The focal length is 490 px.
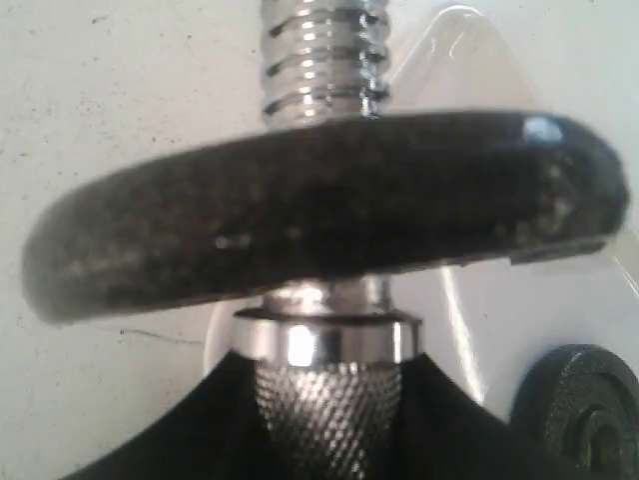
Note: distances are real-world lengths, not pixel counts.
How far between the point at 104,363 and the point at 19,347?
0.78 inches

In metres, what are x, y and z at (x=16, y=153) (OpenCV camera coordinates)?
(-0.077, -0.016, 0.127)

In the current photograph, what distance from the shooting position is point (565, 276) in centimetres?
25.6

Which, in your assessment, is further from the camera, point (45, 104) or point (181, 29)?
point (181, 29)

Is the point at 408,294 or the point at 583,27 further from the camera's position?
the point at 583,27

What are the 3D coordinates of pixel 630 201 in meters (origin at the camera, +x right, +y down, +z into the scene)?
(0.193, -0.010, 0.307)

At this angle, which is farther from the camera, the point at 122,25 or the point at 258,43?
the point at 258,43

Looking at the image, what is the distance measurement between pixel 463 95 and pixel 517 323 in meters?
0.111

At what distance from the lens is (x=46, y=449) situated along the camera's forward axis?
117mm

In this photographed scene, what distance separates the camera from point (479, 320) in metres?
0.211

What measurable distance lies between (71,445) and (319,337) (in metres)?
0.086

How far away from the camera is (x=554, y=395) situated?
0.210 m

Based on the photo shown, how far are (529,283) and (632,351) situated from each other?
94 mm

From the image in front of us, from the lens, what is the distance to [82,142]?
13.7 cm

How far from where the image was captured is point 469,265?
216 mm

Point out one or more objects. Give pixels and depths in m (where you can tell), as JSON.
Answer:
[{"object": "tray", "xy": [470, 31], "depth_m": 0.256}, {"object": "disc", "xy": [319, 214]}, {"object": "plate", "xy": [585, 410], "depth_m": 0.220}]

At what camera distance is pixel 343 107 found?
78 millimetres

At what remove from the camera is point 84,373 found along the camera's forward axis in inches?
4.92
